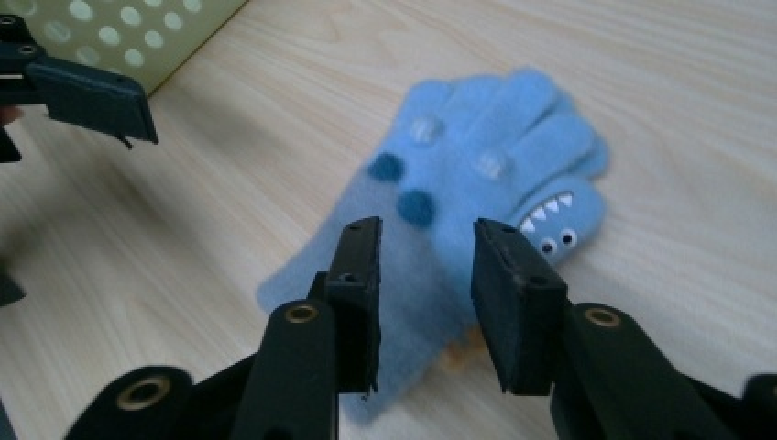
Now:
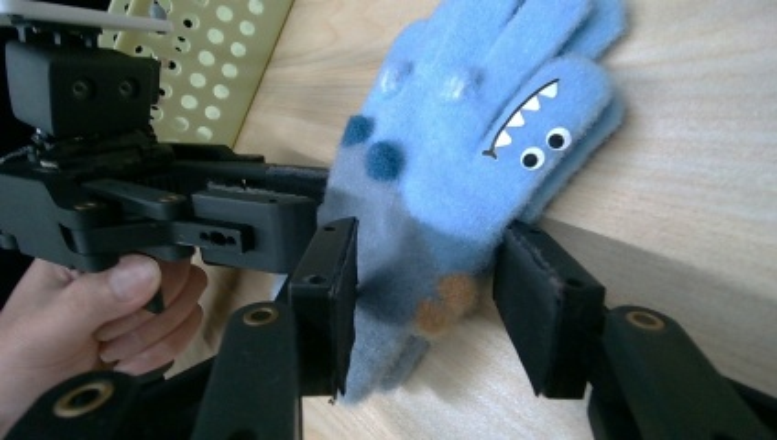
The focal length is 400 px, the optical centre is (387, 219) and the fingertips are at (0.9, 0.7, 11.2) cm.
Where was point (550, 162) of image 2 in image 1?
[560, 254]
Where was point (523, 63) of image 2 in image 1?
[544, 168]
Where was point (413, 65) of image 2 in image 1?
[444, 126]
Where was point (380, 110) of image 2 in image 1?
[411, 157]
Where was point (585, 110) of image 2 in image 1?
[589, 224]
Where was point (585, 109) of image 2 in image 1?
[589, 222]
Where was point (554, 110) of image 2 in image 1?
[569, 217]
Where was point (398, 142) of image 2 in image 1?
[431, 194]
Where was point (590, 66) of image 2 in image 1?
[591, 190]
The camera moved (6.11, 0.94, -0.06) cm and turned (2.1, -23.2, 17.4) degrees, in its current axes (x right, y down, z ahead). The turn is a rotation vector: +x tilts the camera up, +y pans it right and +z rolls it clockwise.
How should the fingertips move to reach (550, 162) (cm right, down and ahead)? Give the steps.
Match in image 1: (560, 254)
Lens distortion: small
Corrected for the turn = (560, 254) rotated by (-2.1, 23.2, -17.4) degrees = (814, 181)
Parallax in x = 814 − 550 = 264 px
Pixels from centre = 814 − 387 = 427 px
Depth = (focal length × move right − pixels from centre × move ahead) / parallax = (400 × 6.11 − 427 × (-0.06)) / 264 = (2444 − (-25.62)) / 264 = 2469.62 / 264 = 9.4 cm
Right of the camera = (x − centre x) × depth / focal length = (550 − 387) × 9.4 / 400 = 3.8 cm
Down from the camera = (y − centre y) × depth / focal length = (162 − 219) × 9.4 / 400 = -1.3 cm
Offset = (right, down, depth) − fingertips = (3.8, -1.3, 9.4) − (0.9, 0.7, 11.2) = (2.9, -2.0, -1.8) cm
Between the fingers? no
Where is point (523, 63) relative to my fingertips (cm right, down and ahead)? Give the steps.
Match in image 1: (544, 168)
Lens distortion: small
Corrected for the turn = (544, 168) rotated by (-2.1, 23.2, -17.4) degrees = (746, 84)
Parallax in x = 746 − 523 = 223 px
Pixels from centre = 746 − 387 = 359 px
Depth = (focal length × move right − pixels from centre × move ahead) / parallax = (400 × 6.11 − 359 × (-0.06)) / 223 = (2444 − (-21.54)) / 223 = 2465.54 / 223 = 11.1 cm
Right of the camera = (x − centre x) × depth / focal length = (523 − 387) × 11.1 / 400 = 3.8 cm
Down from the camera = (y − centre y) × depth / focal length = (63 − 219) × 11.1 / 400 = -4.3 cm
Offset = (right, down, depth) − fingertips = (3.8, -4.3, 11.1) − (0.9, 0.7, 11.2) = (2.9, -5.0, -0.1) cm
Between the fingers? no
